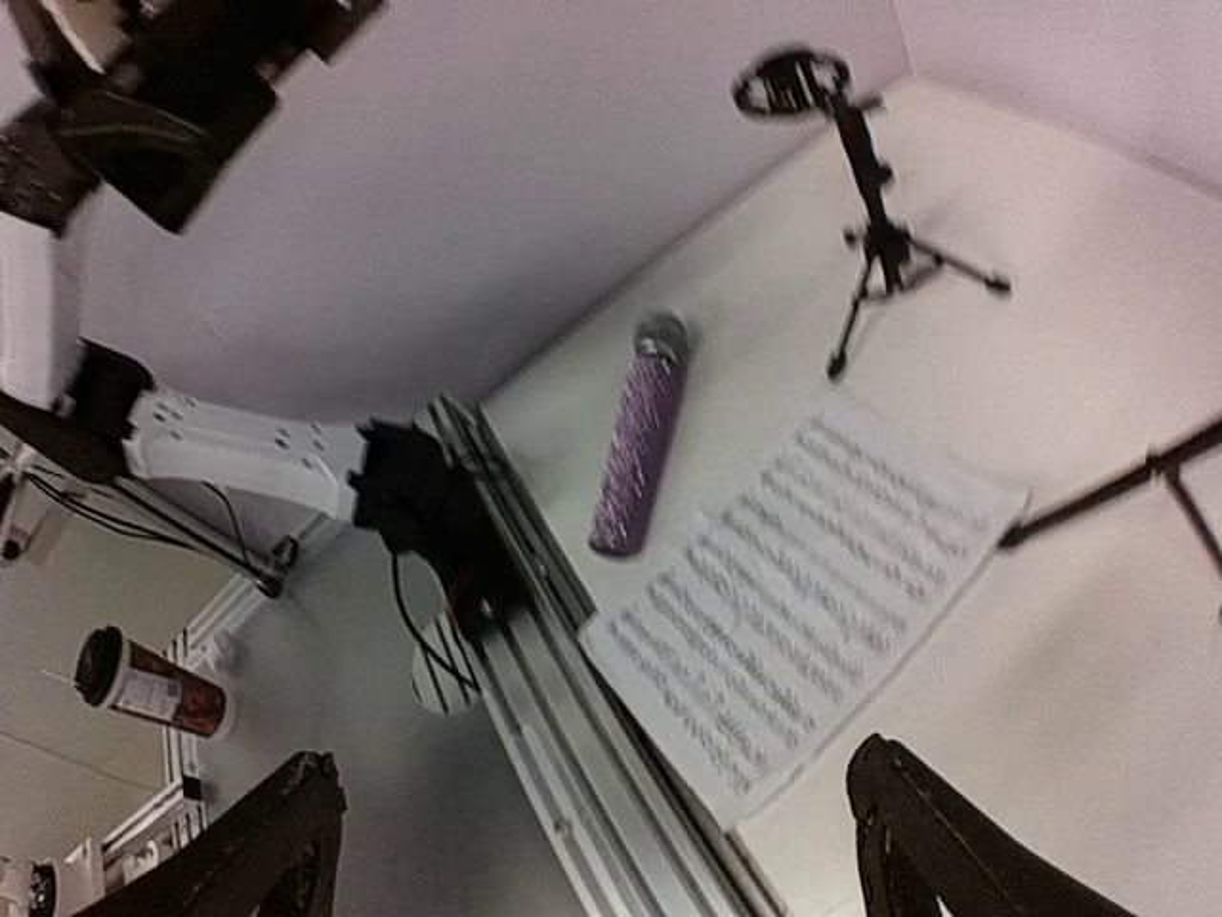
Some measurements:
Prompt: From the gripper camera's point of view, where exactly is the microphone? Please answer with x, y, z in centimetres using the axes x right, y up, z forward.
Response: (3.6, 0.4, 54.6)

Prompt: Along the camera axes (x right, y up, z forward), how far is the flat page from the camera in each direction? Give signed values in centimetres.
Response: (14.6, -8.8, 44.6)

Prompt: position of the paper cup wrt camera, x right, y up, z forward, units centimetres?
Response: (-46.8, -23.7, 55.6)

